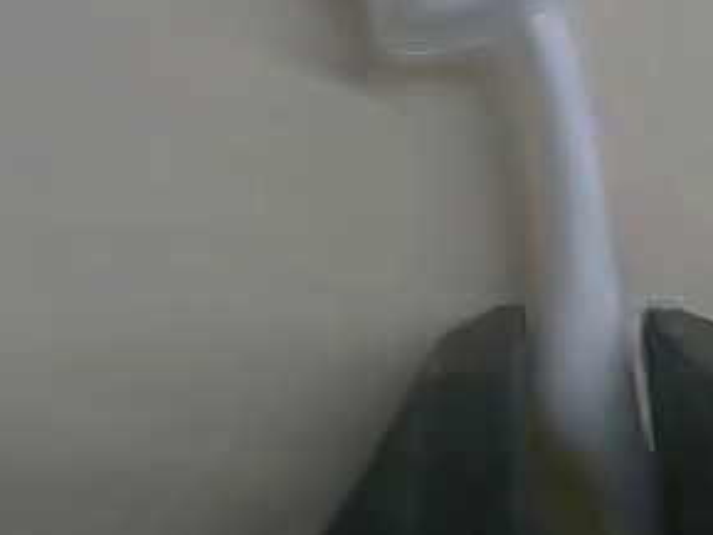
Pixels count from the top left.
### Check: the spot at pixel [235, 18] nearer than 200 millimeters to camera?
yes

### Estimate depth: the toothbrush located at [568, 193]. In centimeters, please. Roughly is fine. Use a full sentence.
From where the picture was taken, the toothbrush located at [568, 193] is about 10 centimeters away.

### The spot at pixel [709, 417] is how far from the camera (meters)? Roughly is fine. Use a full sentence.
From the viewpoint of this photo, the spot at pixel [709, 417] is 0.07 meters away.

